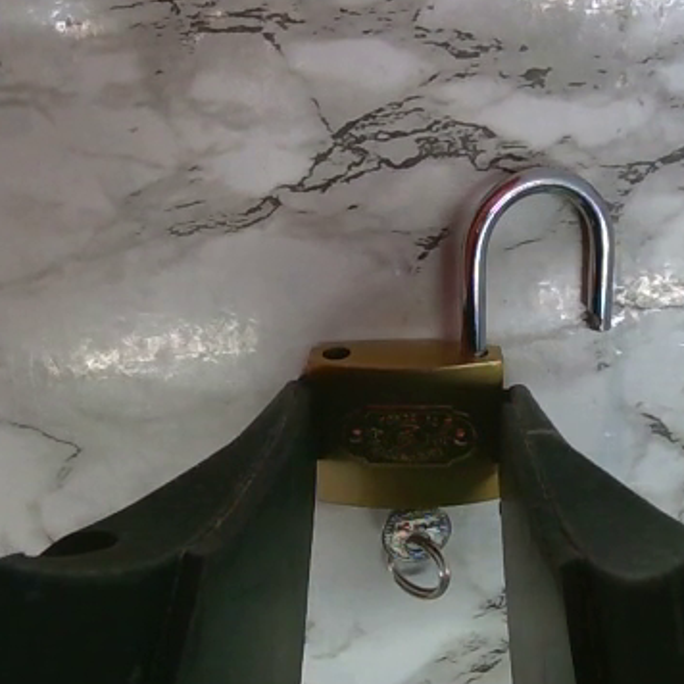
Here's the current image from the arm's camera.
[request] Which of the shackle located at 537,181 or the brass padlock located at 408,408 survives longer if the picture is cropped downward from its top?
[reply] the brass padlock
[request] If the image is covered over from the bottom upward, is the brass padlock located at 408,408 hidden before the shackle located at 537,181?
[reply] yes
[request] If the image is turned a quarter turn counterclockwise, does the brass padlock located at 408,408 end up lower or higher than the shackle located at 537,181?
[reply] lower
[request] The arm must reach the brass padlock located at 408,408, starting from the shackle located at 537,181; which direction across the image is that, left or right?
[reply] left
